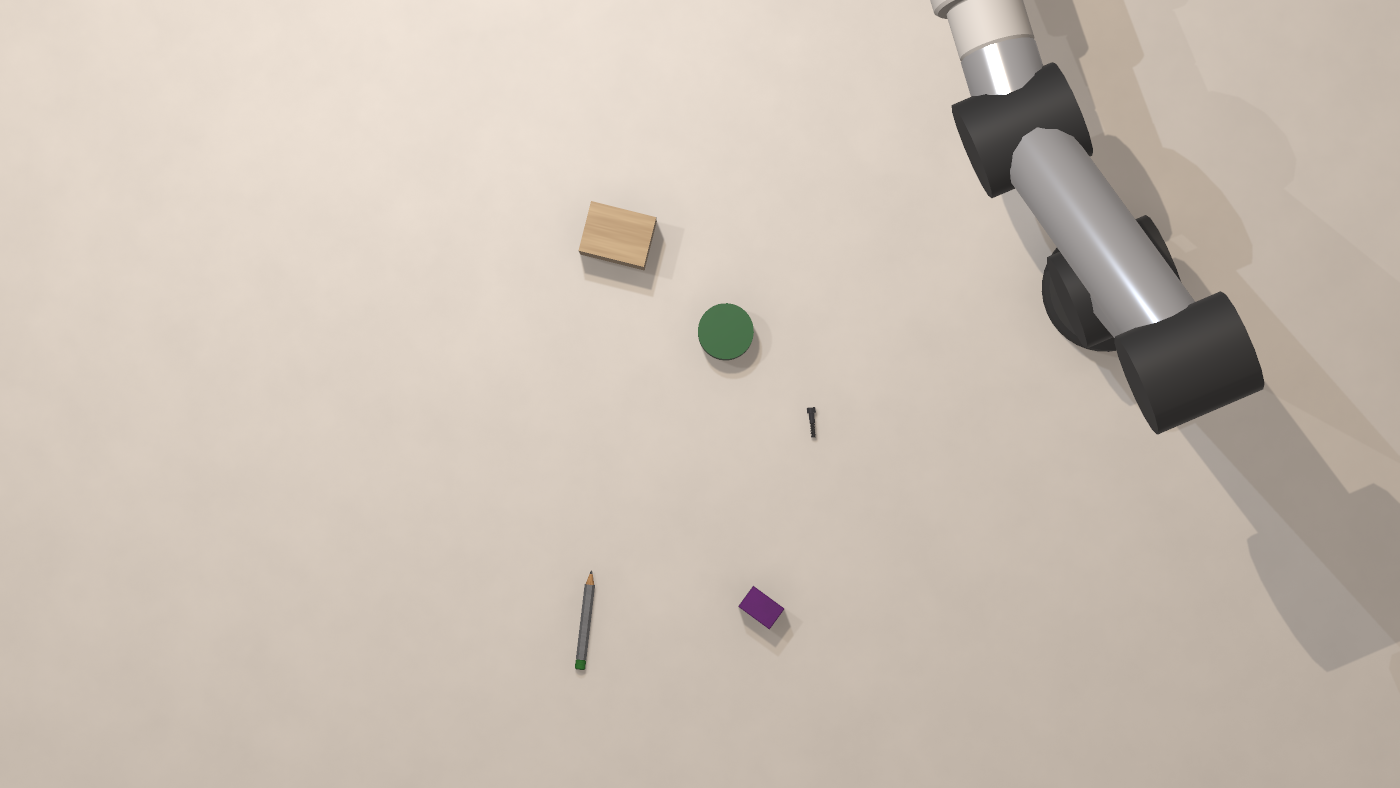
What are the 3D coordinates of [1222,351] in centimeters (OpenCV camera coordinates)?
(40.8, -3.3, 289.1)

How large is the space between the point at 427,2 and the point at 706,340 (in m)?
0.387

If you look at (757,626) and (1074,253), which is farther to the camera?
(757,626)

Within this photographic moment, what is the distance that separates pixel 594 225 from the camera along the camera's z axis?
3.195 meters

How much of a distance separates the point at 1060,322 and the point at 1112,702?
0.335m

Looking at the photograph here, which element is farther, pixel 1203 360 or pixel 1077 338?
pixel 1077 338

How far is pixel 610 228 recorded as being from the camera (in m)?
3.195

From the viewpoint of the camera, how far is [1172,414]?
2.904 meters

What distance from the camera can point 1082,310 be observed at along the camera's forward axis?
3.105m

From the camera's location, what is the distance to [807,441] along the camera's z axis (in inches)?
127.25

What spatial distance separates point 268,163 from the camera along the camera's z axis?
10.636 feet

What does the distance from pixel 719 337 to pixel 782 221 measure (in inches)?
4.73

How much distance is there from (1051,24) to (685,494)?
0.523m

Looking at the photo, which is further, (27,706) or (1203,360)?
(27,706)

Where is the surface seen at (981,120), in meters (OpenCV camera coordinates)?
(0.232, -0.225, 3.044)

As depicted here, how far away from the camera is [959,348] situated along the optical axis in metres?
3.235

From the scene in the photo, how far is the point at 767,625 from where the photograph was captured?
3199 mm
